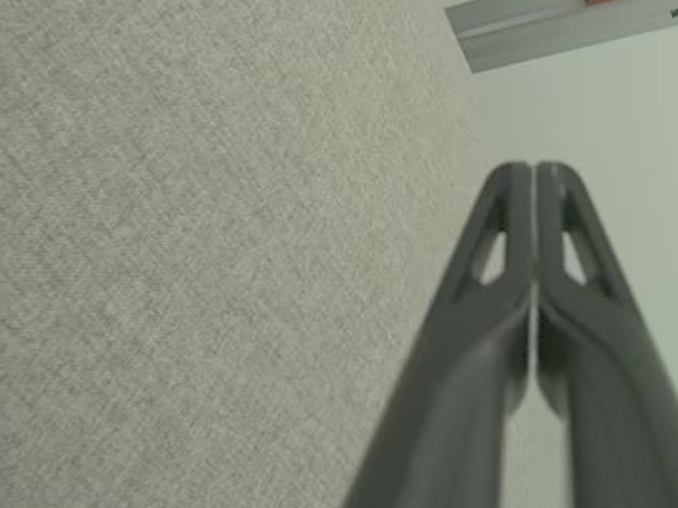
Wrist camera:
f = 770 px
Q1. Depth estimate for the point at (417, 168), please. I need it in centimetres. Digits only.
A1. 34.2

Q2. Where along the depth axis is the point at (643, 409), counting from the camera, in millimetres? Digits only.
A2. 65

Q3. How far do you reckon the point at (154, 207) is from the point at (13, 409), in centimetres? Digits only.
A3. 5.8

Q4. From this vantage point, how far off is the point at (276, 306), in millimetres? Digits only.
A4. 247

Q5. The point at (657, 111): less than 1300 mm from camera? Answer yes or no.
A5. Yes

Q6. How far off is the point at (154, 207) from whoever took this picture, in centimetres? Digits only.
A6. 21.2

